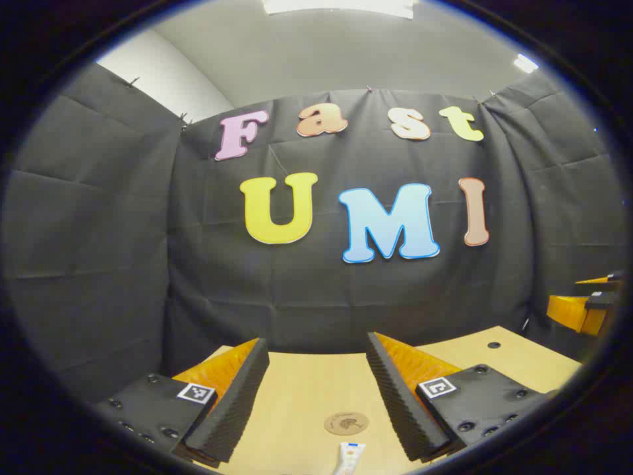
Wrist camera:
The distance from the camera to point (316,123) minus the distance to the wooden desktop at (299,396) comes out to 48 centimetres.
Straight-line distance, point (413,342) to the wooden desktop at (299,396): 56 centimetres.
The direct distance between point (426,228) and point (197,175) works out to 108 centimetres.
